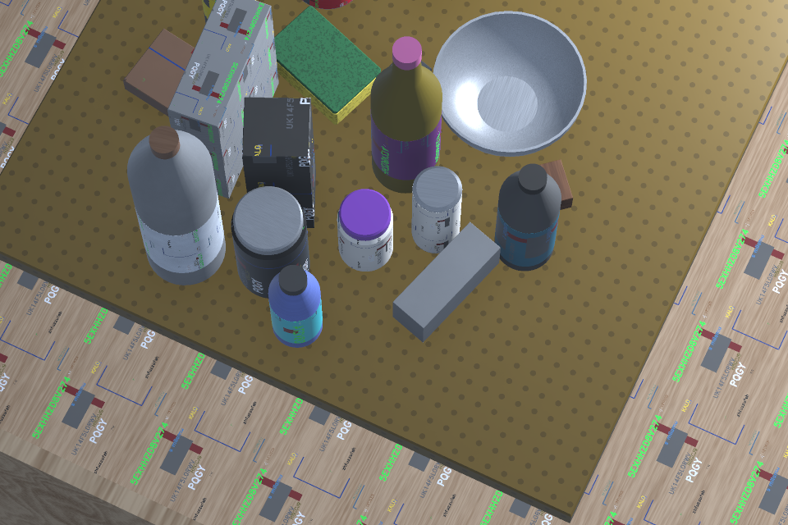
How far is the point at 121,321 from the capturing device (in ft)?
12.664

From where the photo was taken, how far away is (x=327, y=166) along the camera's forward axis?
10.003 ft

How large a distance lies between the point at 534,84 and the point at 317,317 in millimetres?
388

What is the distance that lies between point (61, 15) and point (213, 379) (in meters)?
0.611

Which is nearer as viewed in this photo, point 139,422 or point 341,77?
point 341,77

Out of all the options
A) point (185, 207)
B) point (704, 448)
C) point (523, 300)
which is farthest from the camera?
point (704, 448)

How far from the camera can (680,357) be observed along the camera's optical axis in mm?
3842

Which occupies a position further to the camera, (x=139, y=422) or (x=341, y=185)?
(x=139, y=422)

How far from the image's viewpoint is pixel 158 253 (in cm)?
292.1

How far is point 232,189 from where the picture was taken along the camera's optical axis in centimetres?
303.7

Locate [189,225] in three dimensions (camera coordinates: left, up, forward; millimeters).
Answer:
(213, 39, 2835)

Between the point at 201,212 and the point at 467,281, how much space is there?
31.4cm

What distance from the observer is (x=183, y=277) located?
2.977 meters

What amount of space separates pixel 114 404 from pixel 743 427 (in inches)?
34.65

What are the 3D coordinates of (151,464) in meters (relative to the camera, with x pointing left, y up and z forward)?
(0.337, -0.281, 3.788)

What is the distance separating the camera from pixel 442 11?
3.115 meters

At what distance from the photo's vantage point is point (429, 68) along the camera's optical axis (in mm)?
3049
